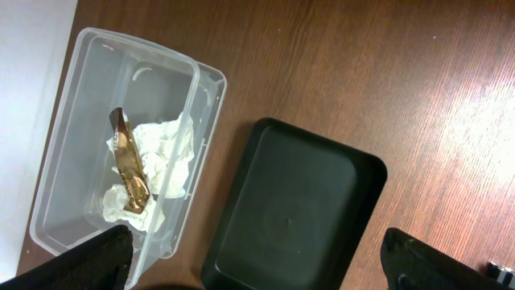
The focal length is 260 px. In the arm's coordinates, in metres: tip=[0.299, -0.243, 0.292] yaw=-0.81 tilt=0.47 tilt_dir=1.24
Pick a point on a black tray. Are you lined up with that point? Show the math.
Black tray: pixel (308, 184)
Spot straight below the gripper: (302, 166)
Gap right in the picture ≈ 0.009 m
Gap up in the picture ≈ -0.025 m
Picture right, in the arm's axes = (cos(yaw), sin(yaw)) = (cos(-0.81), sin(-0.81)) = (0.689, -0.724)
Picture up, in the arm's axes = (-sin(yaw), cos(yaw)) = (0.724, 0.689)
Move = gap right * picture right + gap up * picture up = 0.009 * (0.689, -0.724) + (-0.025) * (0.724, 0.689) = (-0.012, -0.024) m
Target = tip + move = (0.299, -0.243) + (-0.012, -0.024) = (0.287, -0.267) m
Length of the move = sqrt((-0.012)^2 + (-0.024)^2) = 0.027 m
Lined up (within 0.02 m)? 0.027 >= 0.02, so no
